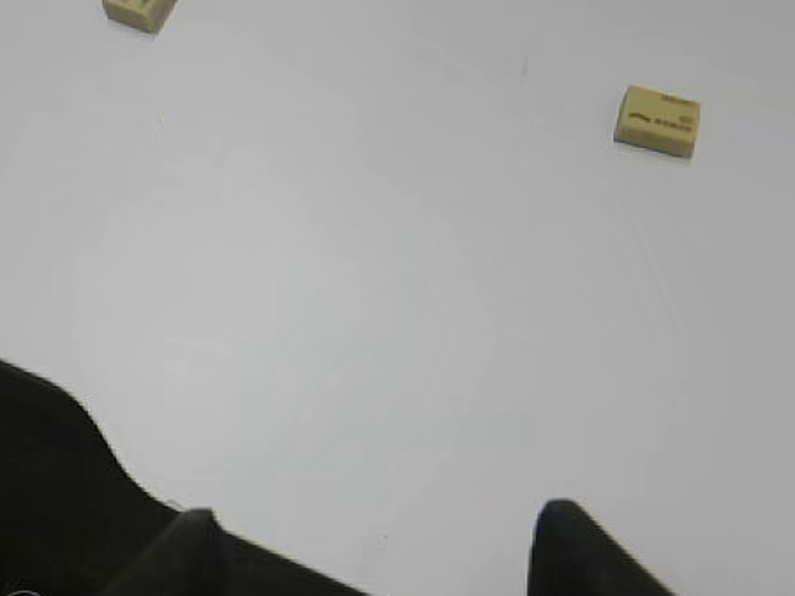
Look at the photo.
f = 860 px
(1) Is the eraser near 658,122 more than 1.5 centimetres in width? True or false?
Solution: True
